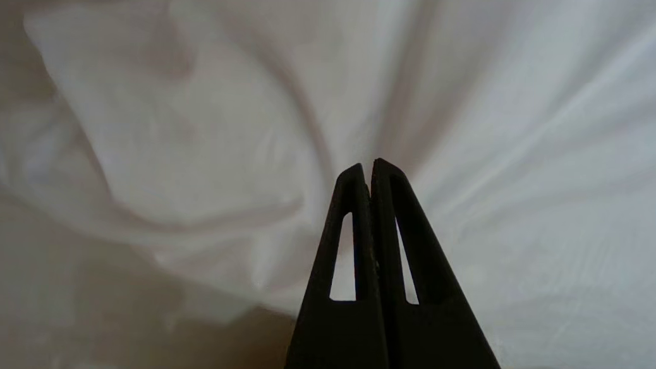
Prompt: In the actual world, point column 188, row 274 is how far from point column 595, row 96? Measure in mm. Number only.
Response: 223

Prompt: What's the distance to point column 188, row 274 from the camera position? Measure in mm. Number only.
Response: 224

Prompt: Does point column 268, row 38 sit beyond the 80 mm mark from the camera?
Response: yes

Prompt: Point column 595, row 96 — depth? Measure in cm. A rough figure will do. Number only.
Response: 19

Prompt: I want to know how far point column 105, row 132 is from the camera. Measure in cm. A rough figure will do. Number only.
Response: 21

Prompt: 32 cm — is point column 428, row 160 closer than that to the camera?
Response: yes

